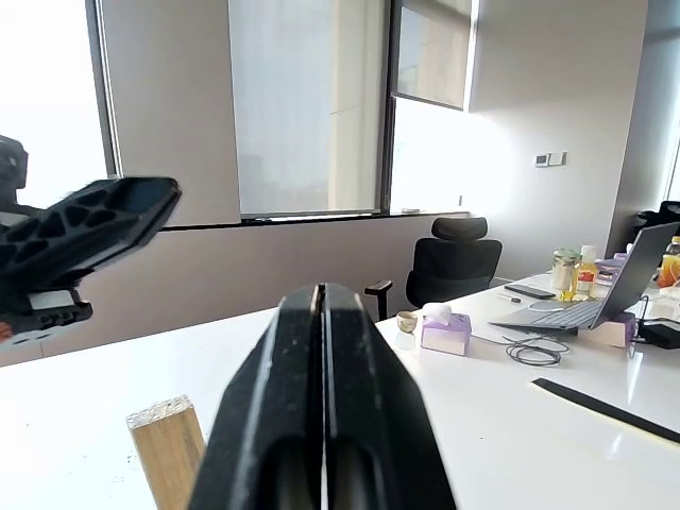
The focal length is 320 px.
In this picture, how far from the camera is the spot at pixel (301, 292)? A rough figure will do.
9 cm
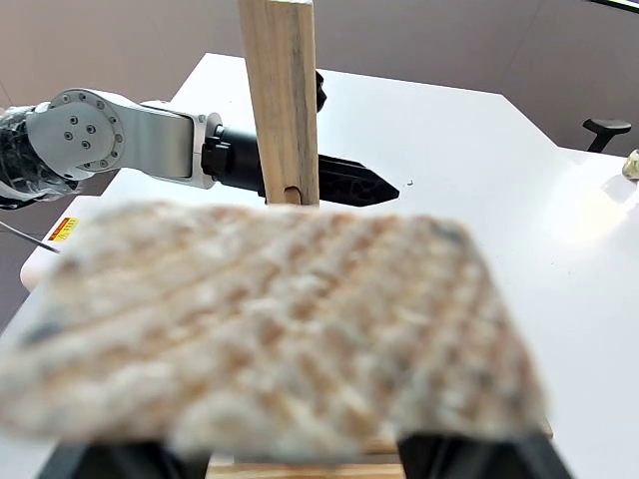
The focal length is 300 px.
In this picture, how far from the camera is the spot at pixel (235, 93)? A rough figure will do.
57 cm
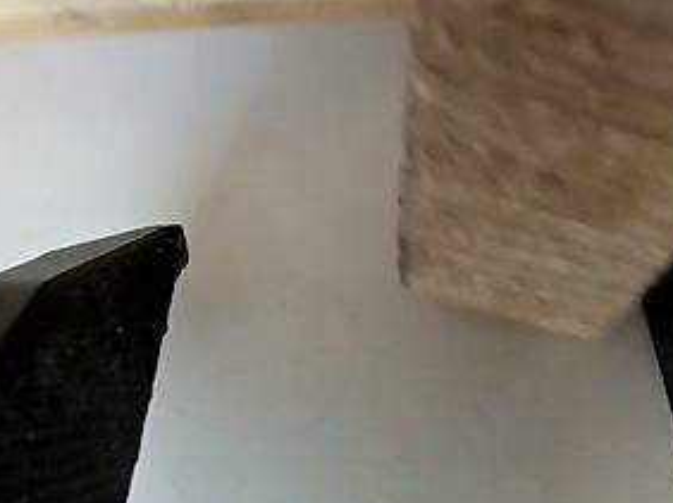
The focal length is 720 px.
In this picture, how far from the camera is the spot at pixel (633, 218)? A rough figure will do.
7 cm
